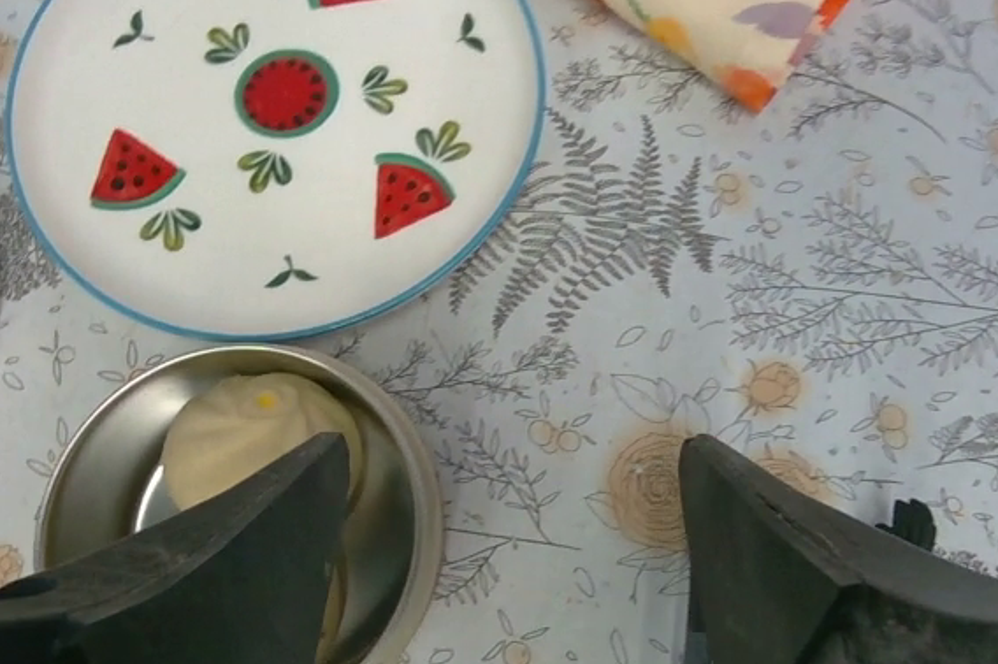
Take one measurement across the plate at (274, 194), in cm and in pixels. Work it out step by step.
Physical span ≈ 20.1 cm
Opposite edges: (7, 135), (542, 135)
Apparent span = 542 - 7 = 535 px
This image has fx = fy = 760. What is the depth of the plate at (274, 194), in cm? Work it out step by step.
Depth = focal length · physical span / apparent span = 760 · 20.1 / 535 = 28.6 cm
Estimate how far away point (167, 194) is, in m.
0.292
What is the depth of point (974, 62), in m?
0.318
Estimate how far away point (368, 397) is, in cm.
23.6
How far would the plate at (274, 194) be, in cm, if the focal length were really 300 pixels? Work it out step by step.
Depth = focal length · physical span / apparent span = 300 · 20.1 / 535 = 11.3 cm
